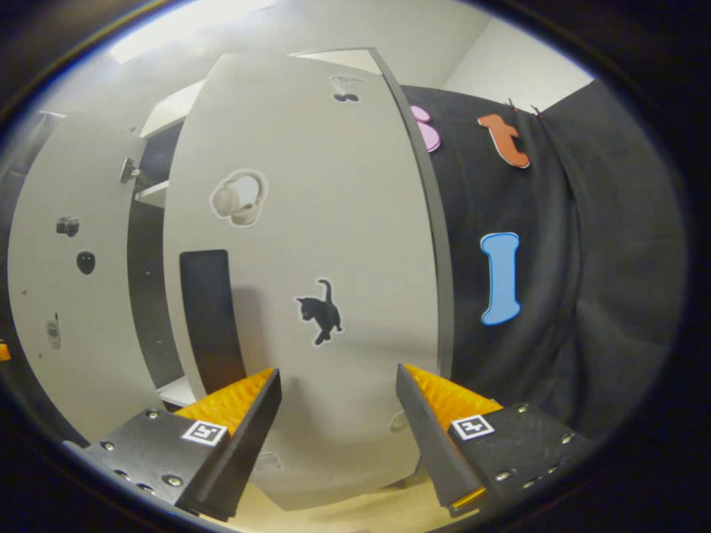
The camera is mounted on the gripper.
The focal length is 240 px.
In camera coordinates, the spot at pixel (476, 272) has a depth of 0.625 meters.
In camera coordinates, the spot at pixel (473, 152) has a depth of 0.619 meters.
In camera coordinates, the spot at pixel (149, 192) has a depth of 0.295 meters.
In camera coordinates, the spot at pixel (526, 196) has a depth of 0.623 meters.
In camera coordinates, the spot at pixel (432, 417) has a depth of 0.081 meters.
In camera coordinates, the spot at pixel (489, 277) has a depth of 0.626 meters.
